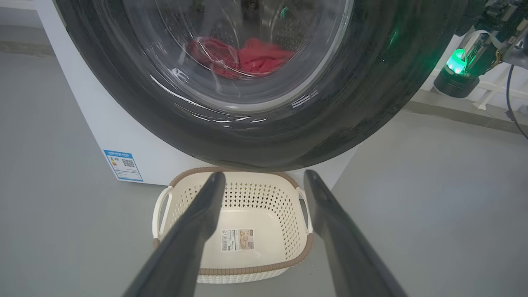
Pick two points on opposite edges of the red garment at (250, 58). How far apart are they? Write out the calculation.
Real size ≈ 19.6 cm
Edges: (193, 57), (288, 59)
Size in pixels = √((288 - 193)² + (59 - 57)²) = 95 px
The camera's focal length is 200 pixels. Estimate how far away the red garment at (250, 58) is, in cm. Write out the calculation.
Distance = focal length × real size / size in pixels = 200 × 19.6 / 95 = 41.3 cm
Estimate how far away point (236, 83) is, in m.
0.403
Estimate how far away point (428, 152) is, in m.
0.949
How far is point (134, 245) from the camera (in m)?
0.465
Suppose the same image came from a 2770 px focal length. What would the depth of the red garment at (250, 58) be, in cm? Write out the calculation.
Distance = focal length × real size / size in pixels = 2770 × 19.6 / 95 = 571.5 cm
